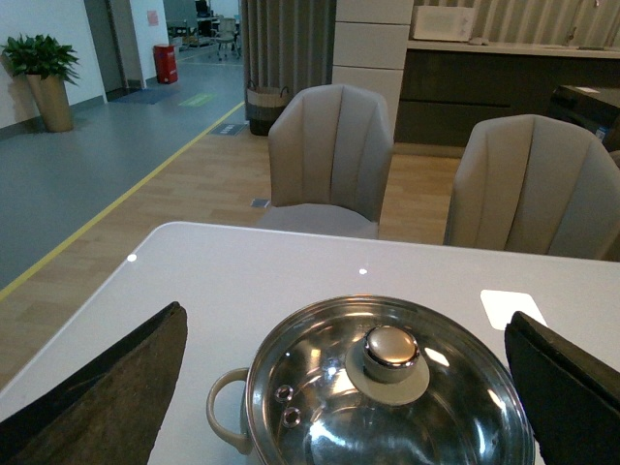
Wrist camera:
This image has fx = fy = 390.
> From where this photo was taken, how far away is the lidded pot seen at <255, 398>?
1. 71 mm
2. 154 mm
3. 336 mm
3. 336 mm
> Tell me if the point at <287, 324> is beyond 900 mm from the camera.
1. Yes
2. No
2. No
> Is the point at <315, 330> nearer than 650 mm to the camera or not?
1. Yes
2. No
1. Yes
> How far away from the viewer does the point at <585, 136> sit?
1. 1961 mm
2. 589 mm
3. 1075 mm
3. 1075 mm
